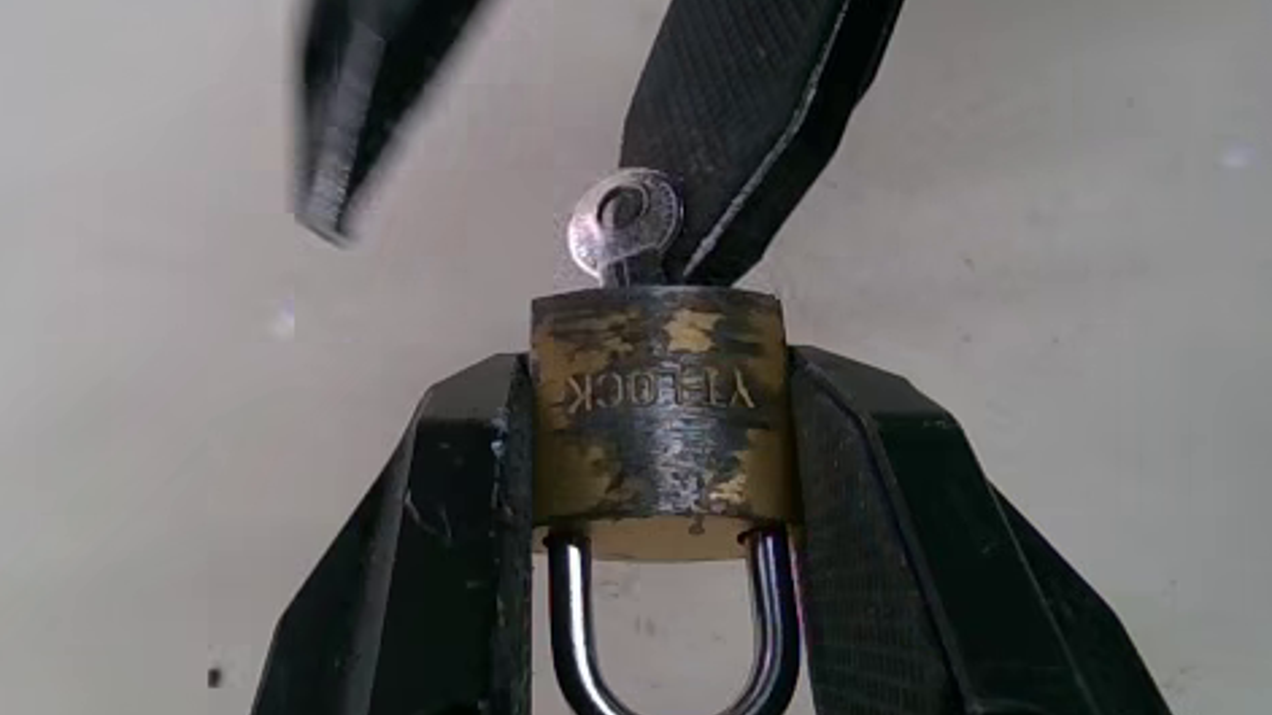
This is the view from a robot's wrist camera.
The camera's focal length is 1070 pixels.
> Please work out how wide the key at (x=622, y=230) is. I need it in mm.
13 mm.
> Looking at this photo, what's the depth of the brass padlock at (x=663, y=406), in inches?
3.6 in.
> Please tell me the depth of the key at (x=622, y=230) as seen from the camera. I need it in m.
0.108 m.
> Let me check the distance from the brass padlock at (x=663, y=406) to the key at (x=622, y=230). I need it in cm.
2.3 cm.
